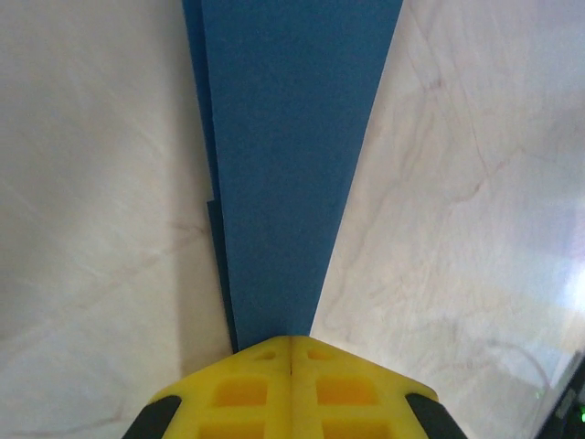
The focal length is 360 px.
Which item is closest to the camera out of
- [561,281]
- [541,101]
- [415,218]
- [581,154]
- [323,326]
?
[323,326]

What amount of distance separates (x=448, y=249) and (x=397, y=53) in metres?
0.080

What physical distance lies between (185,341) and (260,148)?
44 mm

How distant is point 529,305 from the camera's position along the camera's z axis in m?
0.230

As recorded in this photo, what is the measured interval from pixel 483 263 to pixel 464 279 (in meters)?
0.018

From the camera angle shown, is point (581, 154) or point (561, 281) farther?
point (561, 281)

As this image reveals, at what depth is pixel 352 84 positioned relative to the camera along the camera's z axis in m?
0.088

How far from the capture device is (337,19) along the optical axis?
0.081 meters

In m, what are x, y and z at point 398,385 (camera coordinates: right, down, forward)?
(0.021, 0.030, 0.066)

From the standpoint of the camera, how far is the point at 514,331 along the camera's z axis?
218 millimetres

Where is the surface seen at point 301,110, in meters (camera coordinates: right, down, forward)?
(0.003, -0.024, 0.079)

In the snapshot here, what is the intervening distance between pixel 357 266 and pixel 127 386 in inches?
2.69

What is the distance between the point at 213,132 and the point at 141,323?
0.040 metres

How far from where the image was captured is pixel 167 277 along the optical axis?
0.232 feet

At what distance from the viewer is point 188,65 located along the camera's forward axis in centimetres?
6.6

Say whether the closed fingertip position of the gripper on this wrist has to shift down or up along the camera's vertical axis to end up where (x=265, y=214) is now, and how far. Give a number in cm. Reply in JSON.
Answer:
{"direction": "up", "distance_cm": 3.7}

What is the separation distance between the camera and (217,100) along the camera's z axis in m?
0.067

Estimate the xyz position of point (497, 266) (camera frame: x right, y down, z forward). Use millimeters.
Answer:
(108, 23, 182)

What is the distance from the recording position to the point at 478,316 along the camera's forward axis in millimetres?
177

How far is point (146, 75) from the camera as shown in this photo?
6.2 centimetres

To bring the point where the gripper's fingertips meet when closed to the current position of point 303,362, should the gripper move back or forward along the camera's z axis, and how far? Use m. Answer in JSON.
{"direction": "back", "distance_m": 0.018}

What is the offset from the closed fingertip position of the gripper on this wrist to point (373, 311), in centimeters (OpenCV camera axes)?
(2.8, -0.5, 2.5)

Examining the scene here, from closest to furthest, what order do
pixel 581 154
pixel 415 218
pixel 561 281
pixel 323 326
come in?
pixel 323 326, pixel 415 218, pixel 581 154, pixel 561 281

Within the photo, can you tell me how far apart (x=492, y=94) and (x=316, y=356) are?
13.2cm

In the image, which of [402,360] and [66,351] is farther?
[402,360]

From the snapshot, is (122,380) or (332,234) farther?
(332,234)

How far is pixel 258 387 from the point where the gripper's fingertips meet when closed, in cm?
2.3
